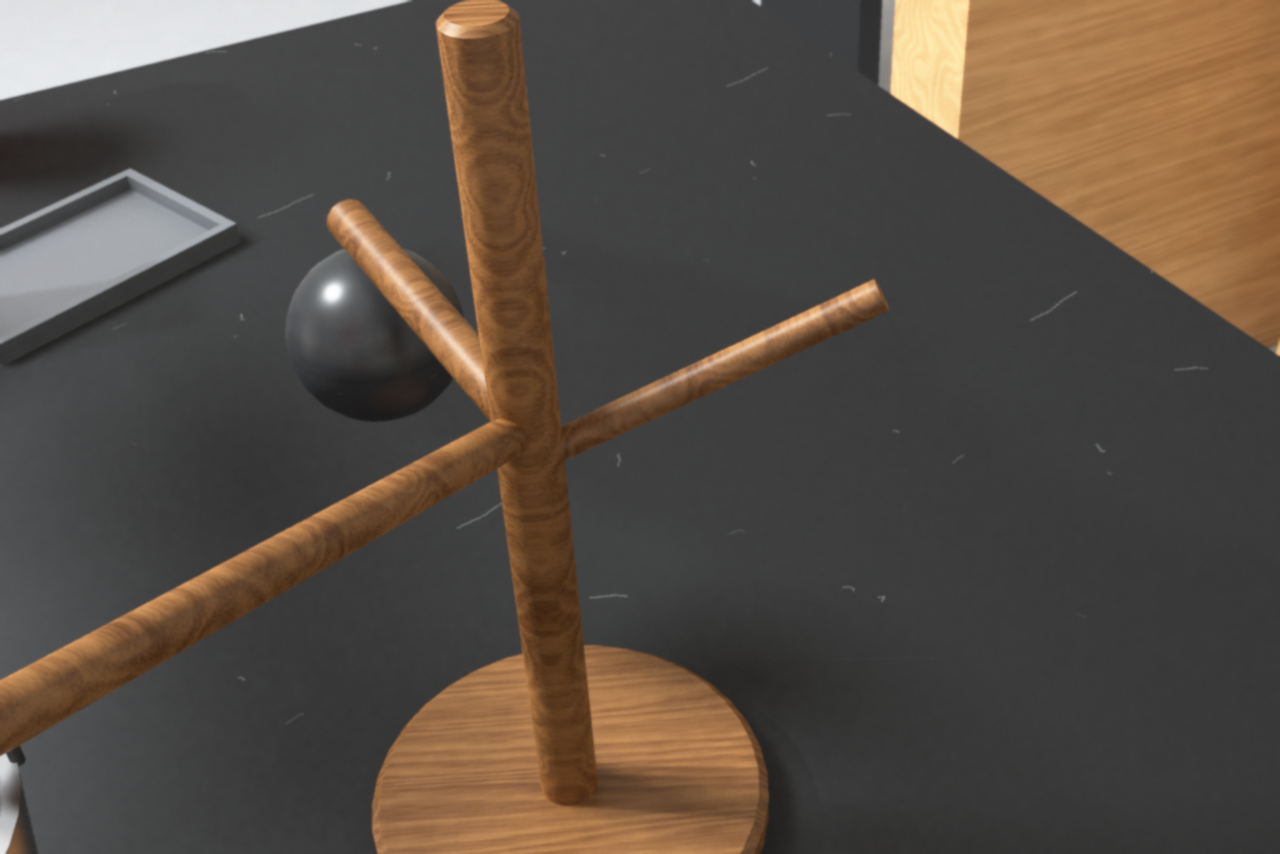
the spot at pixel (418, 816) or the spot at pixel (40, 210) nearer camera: The spot at pixel (418, 816)
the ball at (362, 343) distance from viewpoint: 47.8 centimetres
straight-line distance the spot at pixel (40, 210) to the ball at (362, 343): 43.8 centimetres
